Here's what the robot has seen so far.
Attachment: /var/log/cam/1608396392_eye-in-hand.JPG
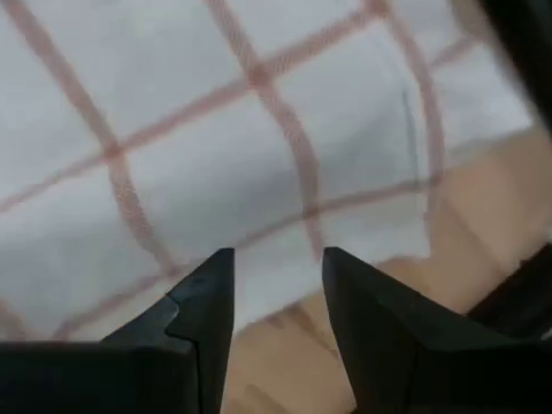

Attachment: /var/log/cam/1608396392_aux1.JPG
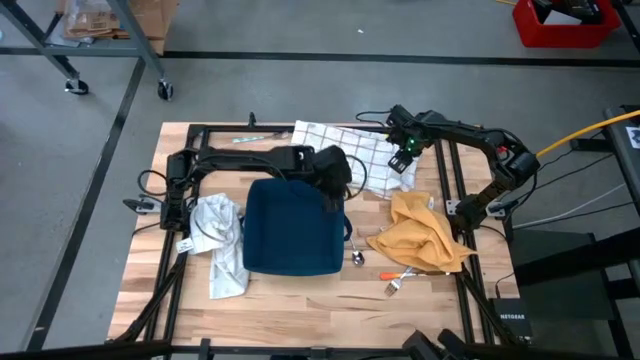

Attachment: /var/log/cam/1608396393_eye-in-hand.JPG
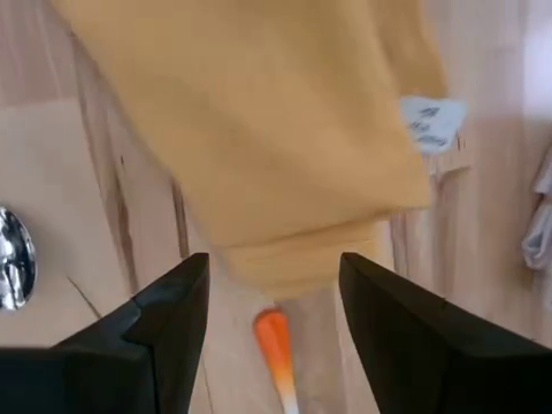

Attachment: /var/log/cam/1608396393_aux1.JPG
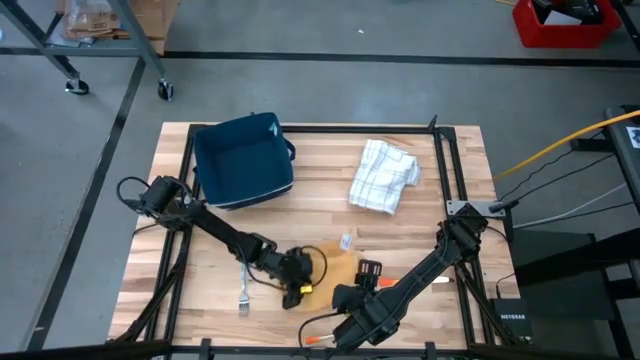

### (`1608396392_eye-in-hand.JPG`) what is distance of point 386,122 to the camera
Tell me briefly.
0.166 m from the camera.

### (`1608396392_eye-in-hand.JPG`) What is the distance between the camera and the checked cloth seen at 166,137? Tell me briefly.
0.147 m or so.

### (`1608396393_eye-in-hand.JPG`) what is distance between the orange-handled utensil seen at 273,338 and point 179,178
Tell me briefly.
My estimate is 0.124 m.

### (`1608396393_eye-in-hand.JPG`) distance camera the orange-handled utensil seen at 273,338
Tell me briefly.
Its depth is about 0.250 m.

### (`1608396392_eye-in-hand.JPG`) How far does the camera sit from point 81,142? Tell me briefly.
Depth: 0.139 m.

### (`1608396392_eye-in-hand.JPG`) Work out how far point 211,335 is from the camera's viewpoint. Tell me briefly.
The camera is 0.074 m from point 211,335.

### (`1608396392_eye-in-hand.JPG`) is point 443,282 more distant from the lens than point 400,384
yep

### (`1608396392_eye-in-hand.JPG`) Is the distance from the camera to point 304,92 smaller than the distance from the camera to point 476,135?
yep

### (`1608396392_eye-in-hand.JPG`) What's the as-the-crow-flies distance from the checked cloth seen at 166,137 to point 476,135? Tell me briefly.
It comes to 0.141 m.

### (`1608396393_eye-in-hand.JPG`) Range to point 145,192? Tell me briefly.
I'd say 0.204 m.

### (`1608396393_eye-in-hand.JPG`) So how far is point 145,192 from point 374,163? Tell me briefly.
It comes to 0.144 m.

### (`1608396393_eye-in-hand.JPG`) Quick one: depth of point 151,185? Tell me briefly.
The depth is 0.204 m.

